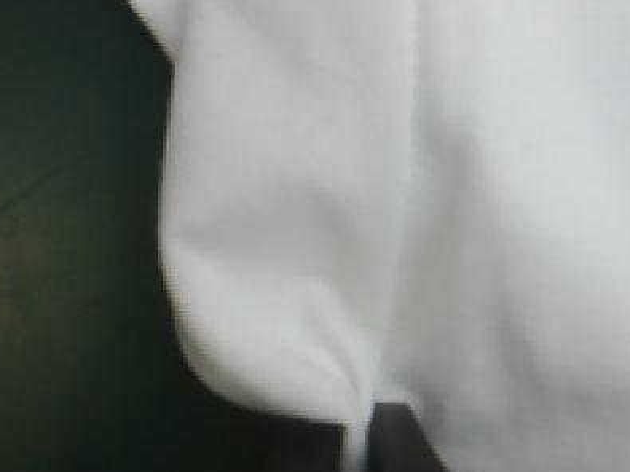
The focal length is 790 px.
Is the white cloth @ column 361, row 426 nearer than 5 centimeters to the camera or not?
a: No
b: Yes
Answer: a: No
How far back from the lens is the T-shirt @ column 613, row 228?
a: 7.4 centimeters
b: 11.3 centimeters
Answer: b: 11.3 centimeters
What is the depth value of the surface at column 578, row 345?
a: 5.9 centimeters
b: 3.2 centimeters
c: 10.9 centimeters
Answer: c: 10.9 centimeters
